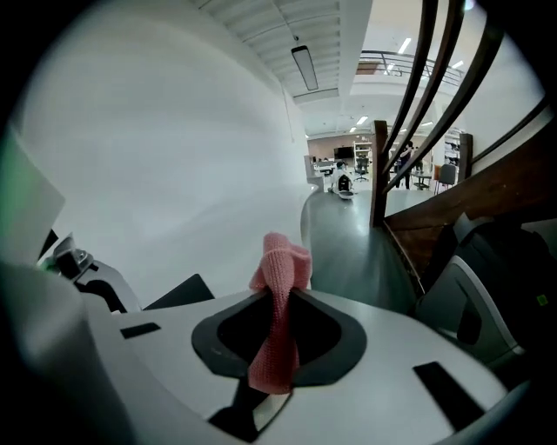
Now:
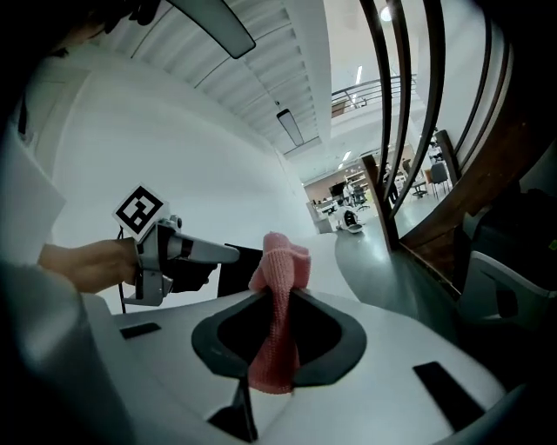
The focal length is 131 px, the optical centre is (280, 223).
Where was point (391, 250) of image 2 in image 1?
[372, 226]
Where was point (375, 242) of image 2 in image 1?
[360, 214]
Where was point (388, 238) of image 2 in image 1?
[374, 214]
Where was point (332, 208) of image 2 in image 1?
[331, 170]
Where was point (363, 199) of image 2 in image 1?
[364, 170]
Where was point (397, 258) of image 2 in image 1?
[376, 235]
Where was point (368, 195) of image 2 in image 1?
[370, 169]
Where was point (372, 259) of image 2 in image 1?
[352, 228]
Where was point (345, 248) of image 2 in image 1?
[329, 210]
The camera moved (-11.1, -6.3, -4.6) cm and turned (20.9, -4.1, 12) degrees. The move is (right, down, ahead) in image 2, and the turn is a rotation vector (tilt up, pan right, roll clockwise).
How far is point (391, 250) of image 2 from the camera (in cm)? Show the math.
Same point in image 1: (372, 226)
Lens distortion: too large to triangulate
Depth by eye ≈ 142.4 cm
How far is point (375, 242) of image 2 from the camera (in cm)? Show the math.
Same point in image 1: (360, 214)
Lens distortion: too large to triangulate
Depth by eye ≈ 192.3 cm
